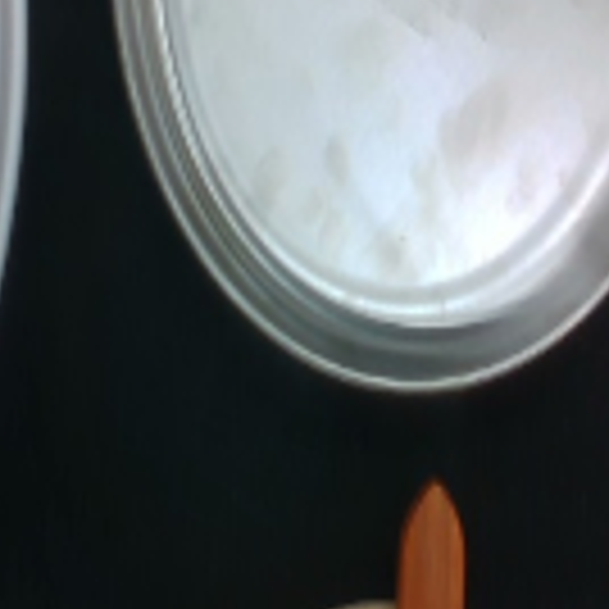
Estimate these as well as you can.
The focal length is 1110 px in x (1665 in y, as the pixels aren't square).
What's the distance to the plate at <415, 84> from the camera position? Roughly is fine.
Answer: 13 inches
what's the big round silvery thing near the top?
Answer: it looks like a shallow metal dish or lid with a raised rim.
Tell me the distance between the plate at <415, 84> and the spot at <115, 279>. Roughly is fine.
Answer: 4 inches
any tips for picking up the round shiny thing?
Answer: grip it by the rim
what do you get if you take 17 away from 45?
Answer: 28
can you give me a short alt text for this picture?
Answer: round silvery dish on a dark surface
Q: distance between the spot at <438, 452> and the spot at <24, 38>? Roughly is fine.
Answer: 5 inches
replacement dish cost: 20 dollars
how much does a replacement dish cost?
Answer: 20 dollars
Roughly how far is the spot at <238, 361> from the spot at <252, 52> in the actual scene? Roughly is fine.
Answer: 2 inches
